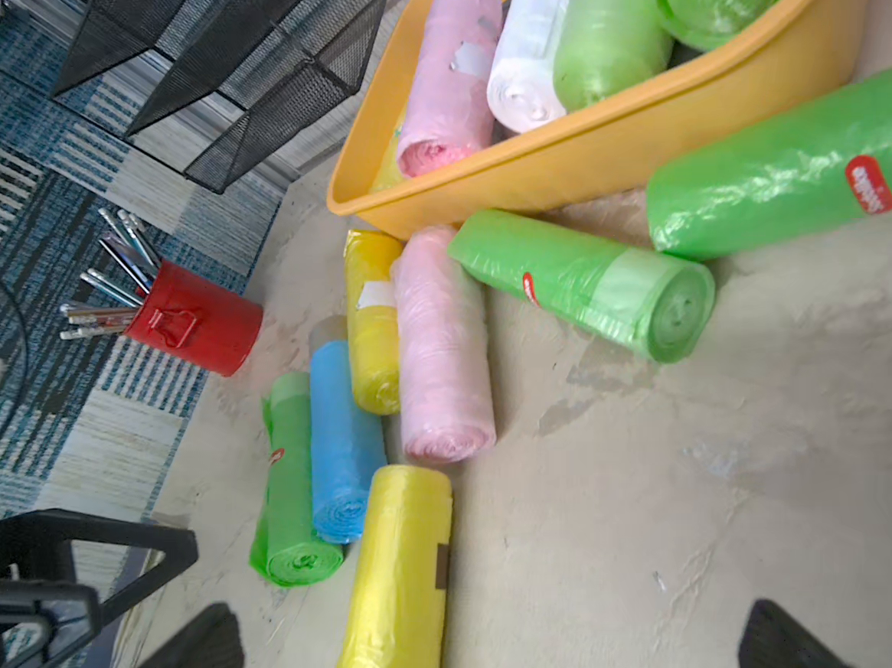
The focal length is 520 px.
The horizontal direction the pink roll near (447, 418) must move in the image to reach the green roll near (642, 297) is right.
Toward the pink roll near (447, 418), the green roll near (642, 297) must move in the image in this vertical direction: down.
